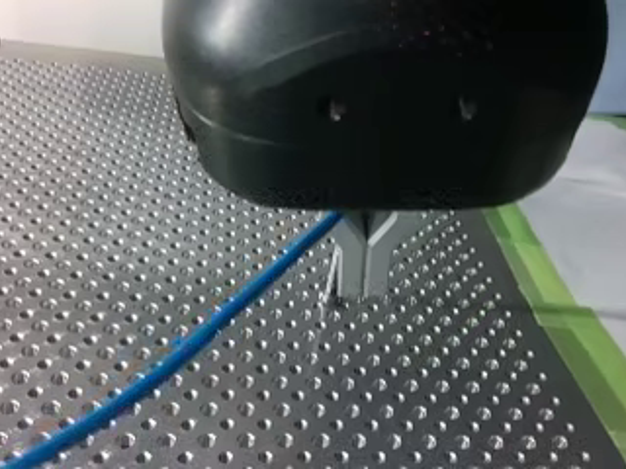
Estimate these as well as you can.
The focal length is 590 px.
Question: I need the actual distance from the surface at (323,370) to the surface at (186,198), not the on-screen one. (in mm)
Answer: ~209mm

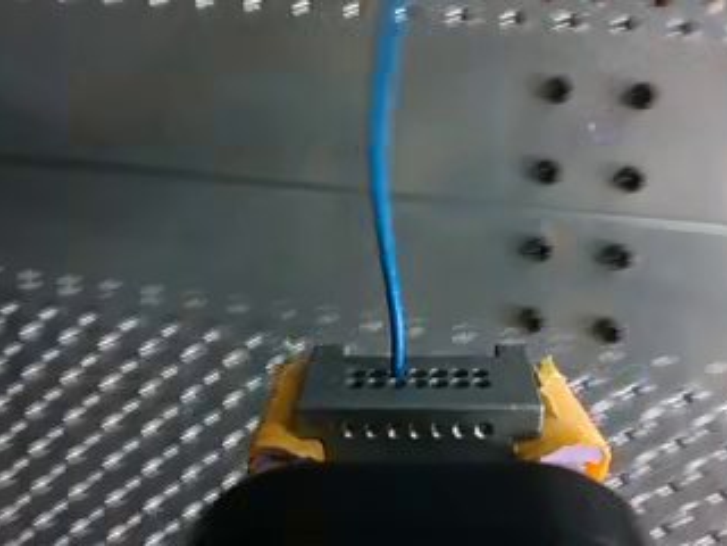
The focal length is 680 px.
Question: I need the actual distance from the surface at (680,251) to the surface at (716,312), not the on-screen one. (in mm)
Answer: ~28mm

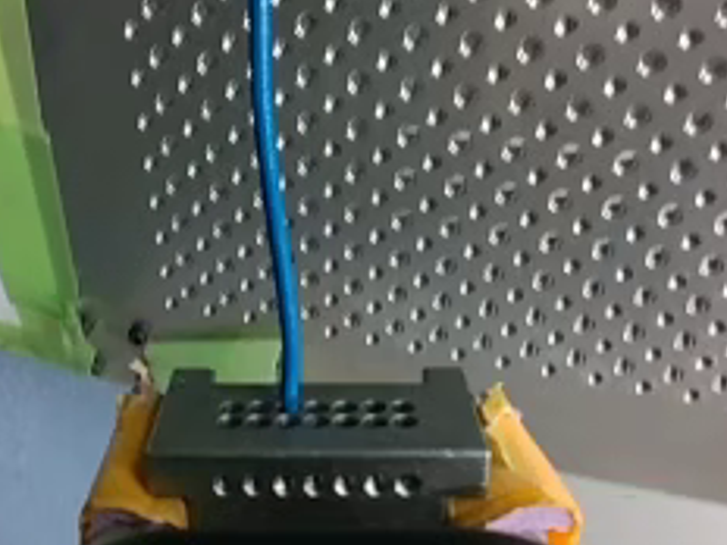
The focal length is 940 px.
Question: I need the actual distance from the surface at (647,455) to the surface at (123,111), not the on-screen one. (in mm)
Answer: ~286mm

